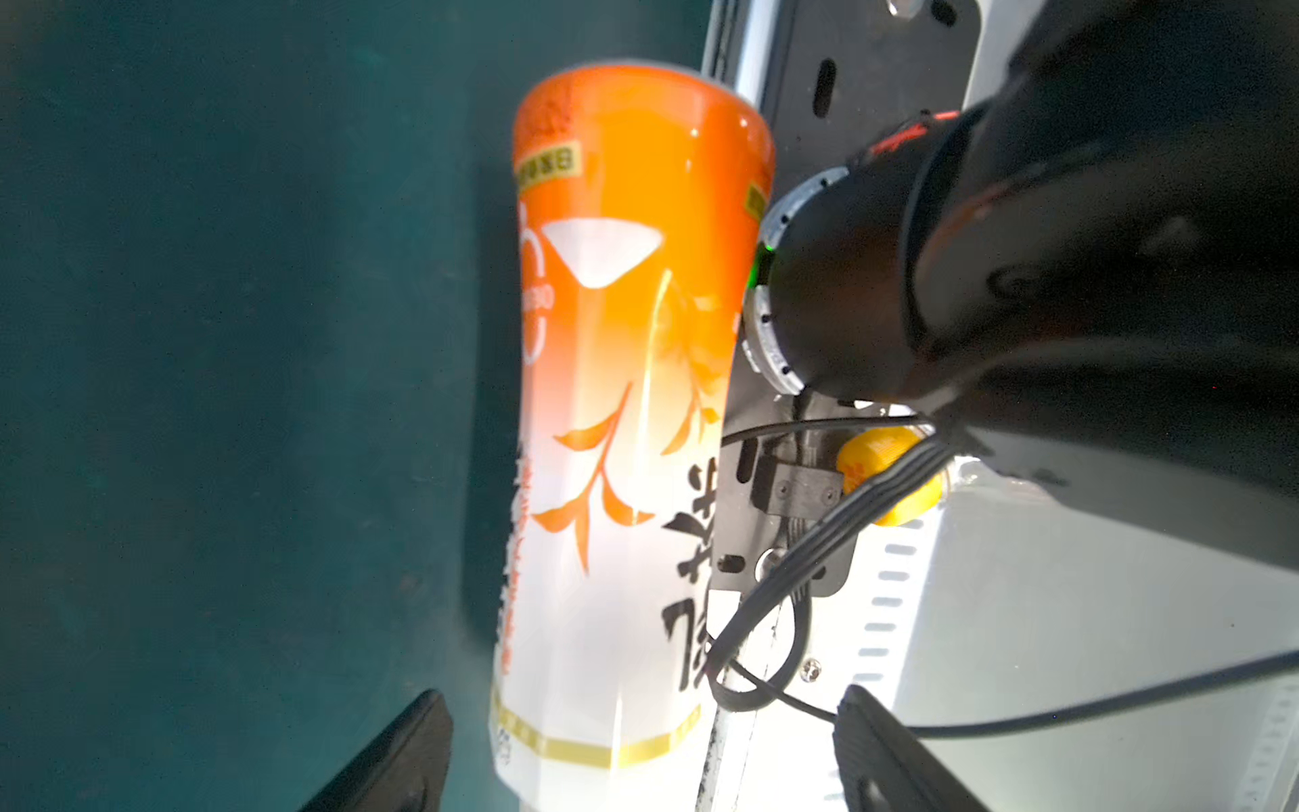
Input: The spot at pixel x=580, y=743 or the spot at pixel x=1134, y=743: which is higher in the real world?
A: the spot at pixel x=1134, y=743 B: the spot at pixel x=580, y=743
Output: B
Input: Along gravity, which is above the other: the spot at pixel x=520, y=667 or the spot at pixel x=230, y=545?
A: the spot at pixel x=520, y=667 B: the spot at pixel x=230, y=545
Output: A
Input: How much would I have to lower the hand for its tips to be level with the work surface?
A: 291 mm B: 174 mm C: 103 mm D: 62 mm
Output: D
